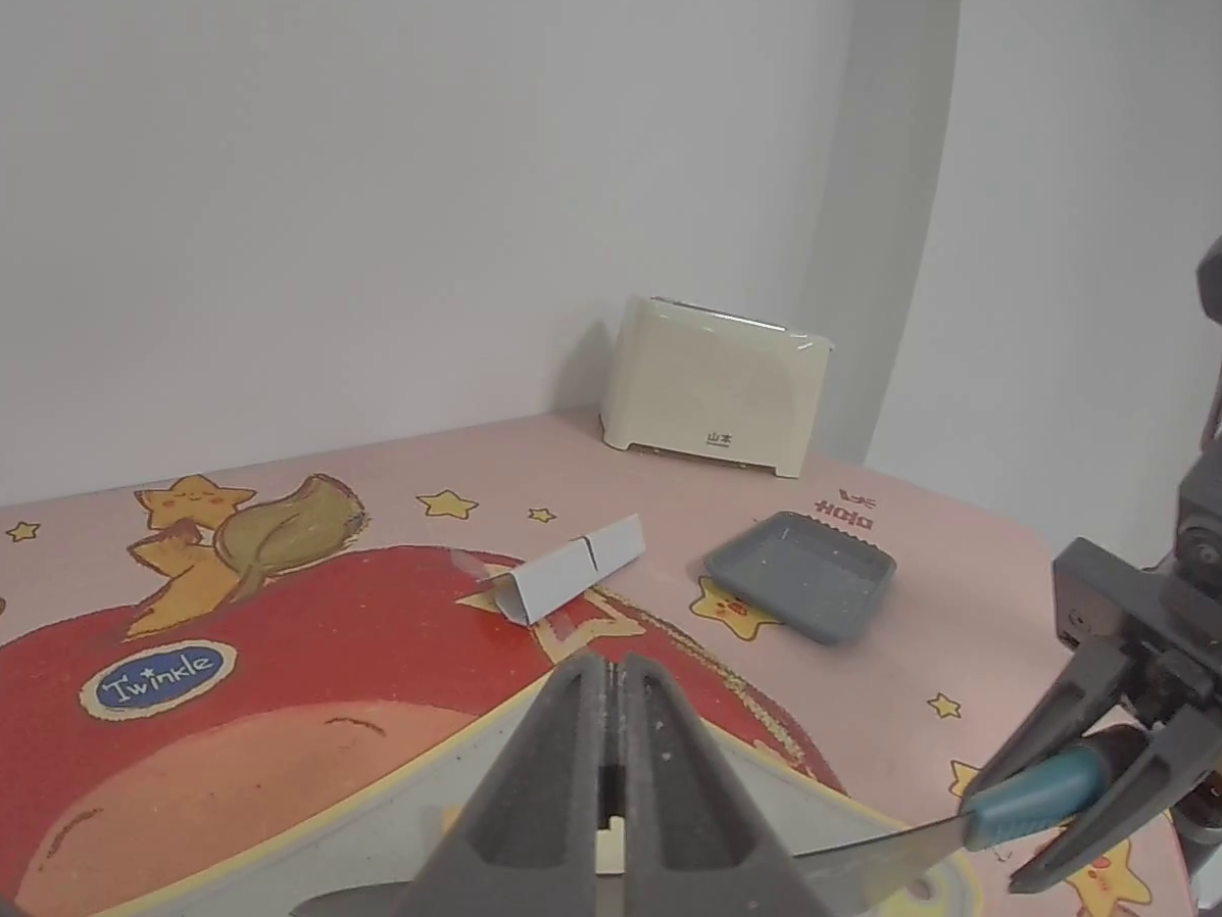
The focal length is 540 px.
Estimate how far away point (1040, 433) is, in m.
1.09
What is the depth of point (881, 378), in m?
1.34
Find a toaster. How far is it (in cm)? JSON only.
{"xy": [699, 380], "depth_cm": 56.4}
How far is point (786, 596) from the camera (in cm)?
32.8
